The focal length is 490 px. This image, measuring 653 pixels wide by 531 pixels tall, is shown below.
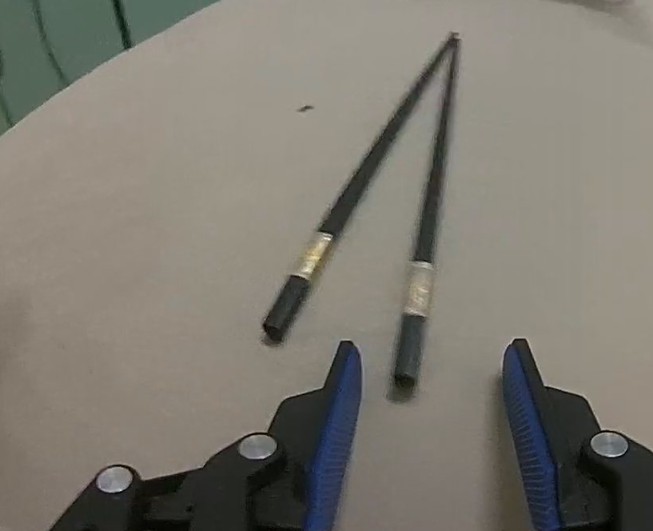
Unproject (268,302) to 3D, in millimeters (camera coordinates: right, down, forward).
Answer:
(-18, 12, 154)

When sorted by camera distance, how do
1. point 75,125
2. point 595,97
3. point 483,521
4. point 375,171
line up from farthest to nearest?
point 75,125, point 595,97, point 375,171, point 483,521

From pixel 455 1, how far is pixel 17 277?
349 millimetres

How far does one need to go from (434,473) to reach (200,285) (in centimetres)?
9.7

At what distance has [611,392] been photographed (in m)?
0.112

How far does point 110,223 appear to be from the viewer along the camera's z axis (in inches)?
7.78

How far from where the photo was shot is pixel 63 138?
0.267m

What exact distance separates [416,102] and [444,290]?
0.119 meters

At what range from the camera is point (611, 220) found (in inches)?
6.03

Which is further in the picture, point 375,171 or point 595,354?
point 375,171

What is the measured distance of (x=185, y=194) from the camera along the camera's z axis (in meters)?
0.202

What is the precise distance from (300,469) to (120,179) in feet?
0.605

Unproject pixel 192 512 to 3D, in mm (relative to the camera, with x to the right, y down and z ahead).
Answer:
(-25, 43, 77)

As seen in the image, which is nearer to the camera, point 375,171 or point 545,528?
point 545,528

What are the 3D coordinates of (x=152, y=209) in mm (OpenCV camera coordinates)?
(-75, -22, 198)

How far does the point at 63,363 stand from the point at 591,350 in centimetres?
16.8

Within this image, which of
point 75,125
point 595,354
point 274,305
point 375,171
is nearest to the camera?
point 595,354

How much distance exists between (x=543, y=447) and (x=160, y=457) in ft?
0.321

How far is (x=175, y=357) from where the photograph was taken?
5.71 inches

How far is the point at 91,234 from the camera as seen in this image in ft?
0.641

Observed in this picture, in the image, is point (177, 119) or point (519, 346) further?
point (177, 119)

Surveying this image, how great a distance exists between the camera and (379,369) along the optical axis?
132 mm

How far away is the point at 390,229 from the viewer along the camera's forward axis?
16.8 centimetres
